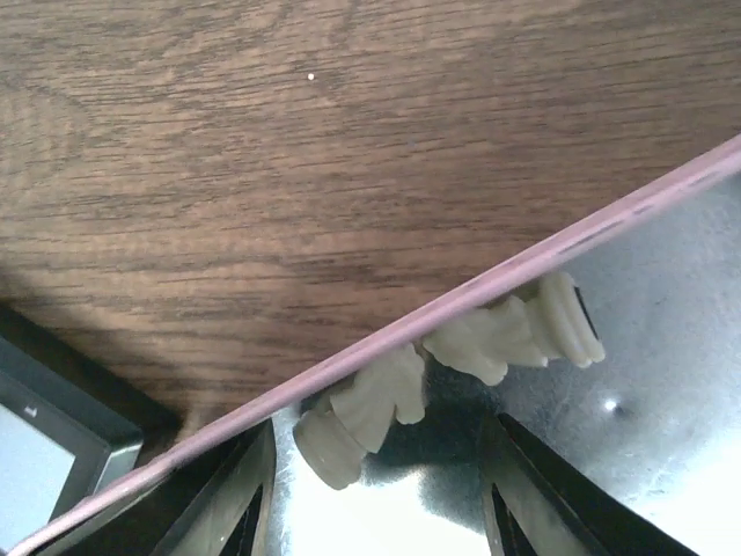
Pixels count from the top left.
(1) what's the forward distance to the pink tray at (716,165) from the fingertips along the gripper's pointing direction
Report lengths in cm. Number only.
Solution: 1.9
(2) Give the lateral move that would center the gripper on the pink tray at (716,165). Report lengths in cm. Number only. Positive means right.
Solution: +6.7
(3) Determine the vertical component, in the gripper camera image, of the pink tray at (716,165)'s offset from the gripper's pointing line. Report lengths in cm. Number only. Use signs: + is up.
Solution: +5.4
